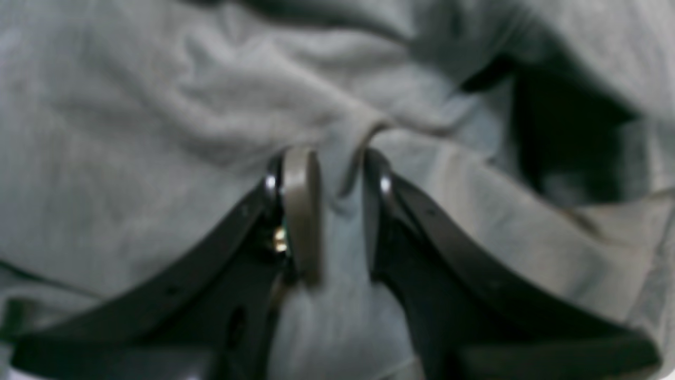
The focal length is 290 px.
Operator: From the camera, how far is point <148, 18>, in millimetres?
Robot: Approx. 99 millimetres
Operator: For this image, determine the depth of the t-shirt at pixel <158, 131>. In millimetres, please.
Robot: Approx. 104 millimetres
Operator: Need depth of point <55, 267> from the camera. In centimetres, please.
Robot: Approx. 9.1 centimetres
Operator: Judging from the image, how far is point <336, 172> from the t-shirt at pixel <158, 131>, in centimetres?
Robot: Approx. 6.6 centimetres
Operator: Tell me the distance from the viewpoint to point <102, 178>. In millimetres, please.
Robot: Approx. 100 millimetres
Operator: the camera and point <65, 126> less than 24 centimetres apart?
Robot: Yes
